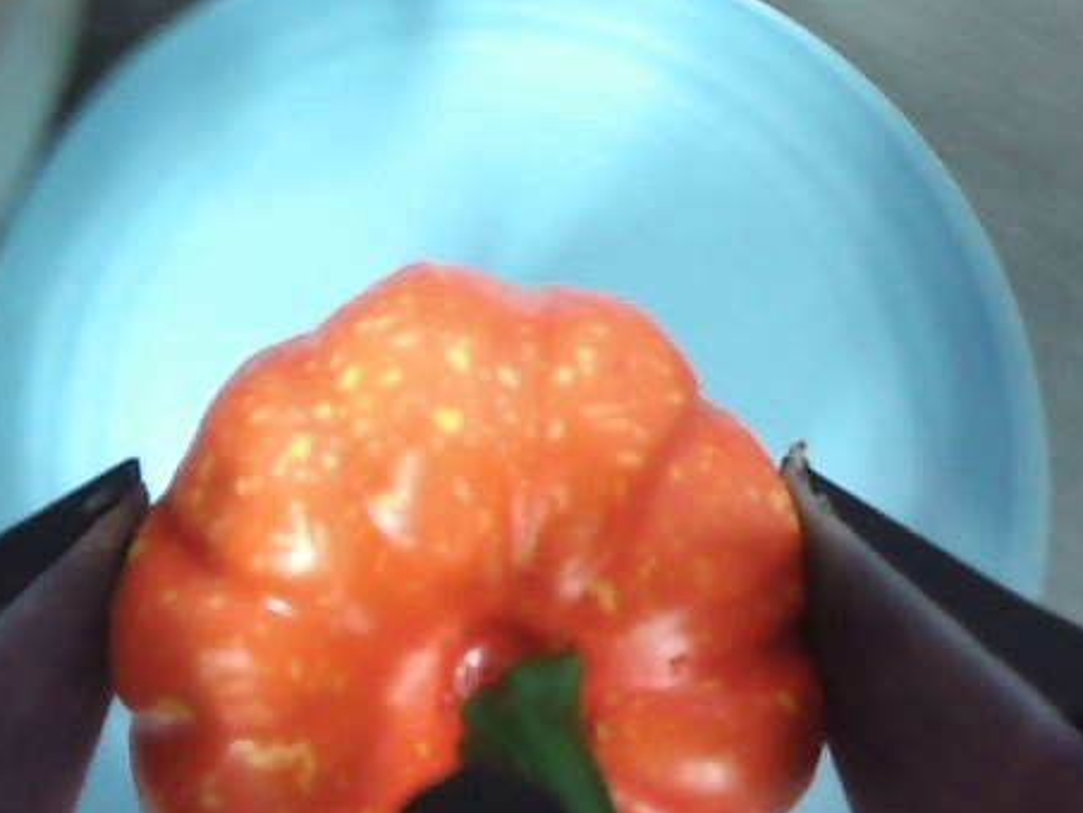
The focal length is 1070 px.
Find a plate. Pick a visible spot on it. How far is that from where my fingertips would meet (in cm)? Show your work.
Where the fingertips would meet: pixel (462, 489), depth ≈ 13.4 cm
Plate: pixel (543, 106), depth ≈ 23.2 cm
Forward = object depth - fingertip depth = 23.2 - 13.4 = 9.8 cm
Right of the fingertips ≈ 1.7 cm
Down from the fingertips ≈ -6.4 cm
Distance = √(forward² + right² + down²) = √(9.8² + 1.7² + (-6.4)²) = 11.8 cm
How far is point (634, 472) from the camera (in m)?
0.107
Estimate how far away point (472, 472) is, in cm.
10.3
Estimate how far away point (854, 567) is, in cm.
10.9
